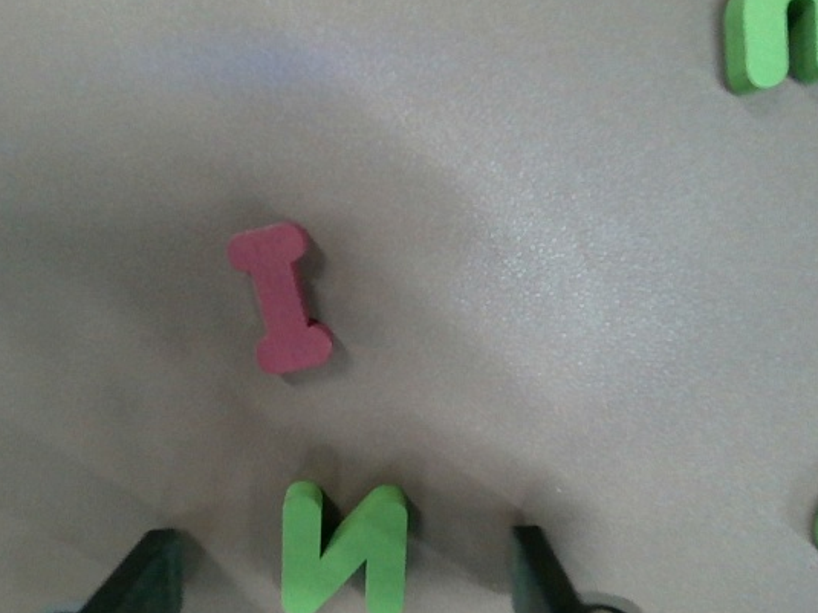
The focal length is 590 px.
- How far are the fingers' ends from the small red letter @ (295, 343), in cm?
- The small red letter @ (295, 343) is 6.6cm away.
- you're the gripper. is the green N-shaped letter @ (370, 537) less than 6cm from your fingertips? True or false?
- true
